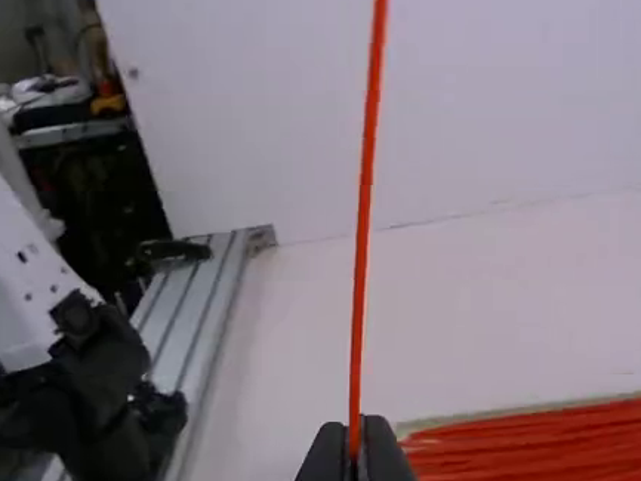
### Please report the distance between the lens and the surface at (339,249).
87.3 centimetres

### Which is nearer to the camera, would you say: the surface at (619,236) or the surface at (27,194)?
the surface at (619,236)

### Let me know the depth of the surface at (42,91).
183.1 centimetres

